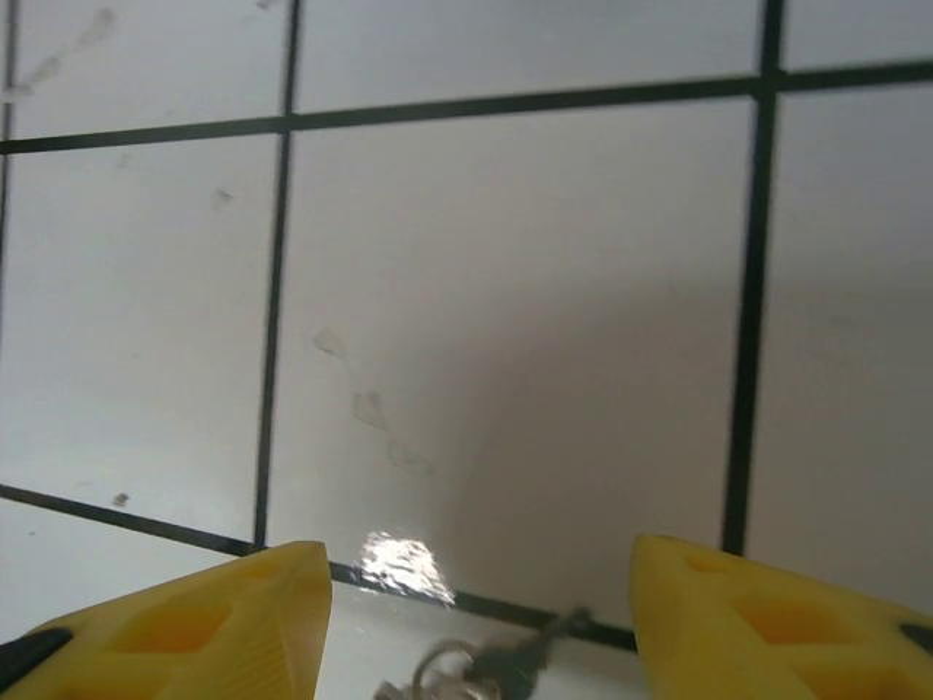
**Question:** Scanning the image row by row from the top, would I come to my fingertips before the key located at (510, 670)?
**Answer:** Yes.

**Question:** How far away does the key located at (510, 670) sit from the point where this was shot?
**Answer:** 0.11 meters, roughly.

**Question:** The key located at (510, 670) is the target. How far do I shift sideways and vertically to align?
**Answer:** Go 0.01 meters right and 0.03 meters down.

